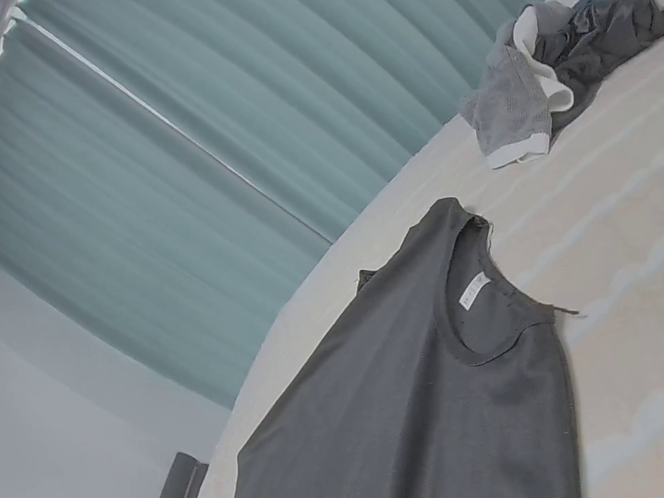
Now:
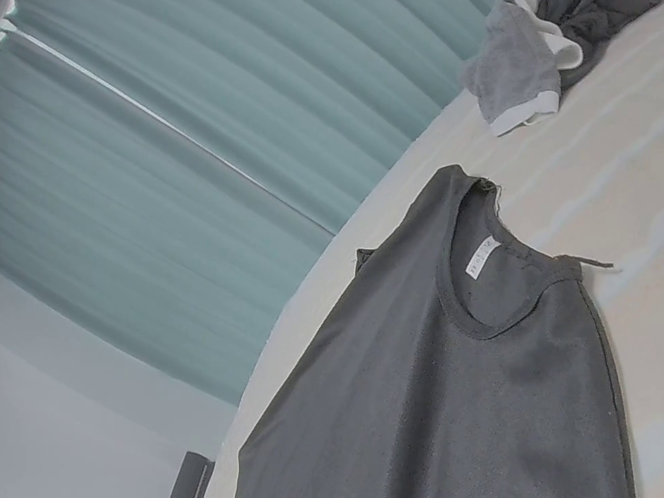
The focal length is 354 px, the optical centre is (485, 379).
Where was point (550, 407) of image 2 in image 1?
[524, 426]
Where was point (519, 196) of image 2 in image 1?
[508, 237]
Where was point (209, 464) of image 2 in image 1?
[200, 466]
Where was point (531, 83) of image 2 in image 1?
[525, 123]
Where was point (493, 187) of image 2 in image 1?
[486, 224]
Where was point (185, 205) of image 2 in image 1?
[184, 208]
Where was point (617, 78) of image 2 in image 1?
[601, 125]
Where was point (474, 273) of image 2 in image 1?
[467, 304]
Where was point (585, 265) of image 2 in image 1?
[557, 312]
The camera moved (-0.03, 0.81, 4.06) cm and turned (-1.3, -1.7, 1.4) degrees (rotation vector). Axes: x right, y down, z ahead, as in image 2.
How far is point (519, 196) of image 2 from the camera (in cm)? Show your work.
In image 1: (508, 237)
Lens distortion: too large to triangulate
Depth ≈ 25.6 cm
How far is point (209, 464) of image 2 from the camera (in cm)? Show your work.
In image 1: (200, 466)
Lens distortion: too large to triangulate
Depth ≈ 197.9 cm
